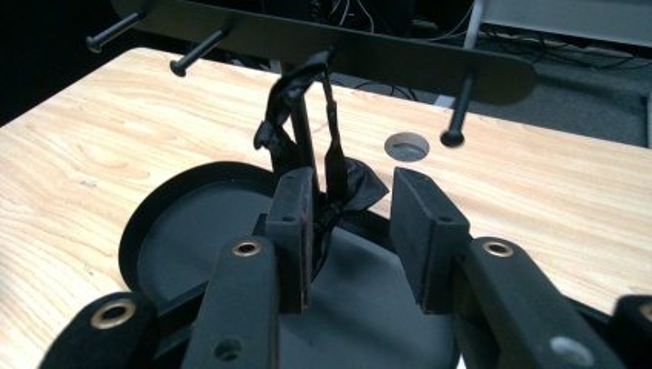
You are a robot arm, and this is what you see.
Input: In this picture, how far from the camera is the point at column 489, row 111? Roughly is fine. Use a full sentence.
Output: Relative to the camera, the point at column 489, row 111 sits at a depth of 139 cm.
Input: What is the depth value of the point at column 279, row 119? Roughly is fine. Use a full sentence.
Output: Along the camera's viewing axis, the point at column 279, row 119 is 16 cm out.
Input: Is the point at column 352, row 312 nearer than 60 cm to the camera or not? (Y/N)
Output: Y
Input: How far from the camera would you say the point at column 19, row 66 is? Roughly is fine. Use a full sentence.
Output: Seen from the camera, the point at column 19, row 66 lies at a depth of 88 cm.
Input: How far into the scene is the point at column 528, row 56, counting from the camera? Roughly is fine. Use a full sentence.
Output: The camera sees the point at column 528, row 56 at a depth of 164 cm.
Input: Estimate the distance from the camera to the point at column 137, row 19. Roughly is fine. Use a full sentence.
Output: The point at column 137, row 19 sits 21 cm from the camera.
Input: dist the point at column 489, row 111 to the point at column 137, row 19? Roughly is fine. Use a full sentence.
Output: A string stretched from the point at column 489, row 111 to the point at column 137, row 19 would measure 145 cm.
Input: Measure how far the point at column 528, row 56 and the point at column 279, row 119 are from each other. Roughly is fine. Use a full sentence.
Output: The 3D distance between the point at column 528, row 56 and the point at column 279, row 119 comes to 190 cm.
